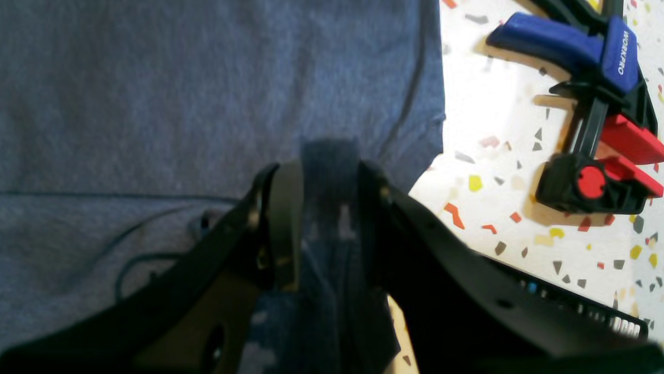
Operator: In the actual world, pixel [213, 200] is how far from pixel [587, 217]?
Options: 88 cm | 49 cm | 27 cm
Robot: 27 cm
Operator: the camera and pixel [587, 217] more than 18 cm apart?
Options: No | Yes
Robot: Yes
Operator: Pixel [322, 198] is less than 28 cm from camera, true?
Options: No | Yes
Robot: Yes
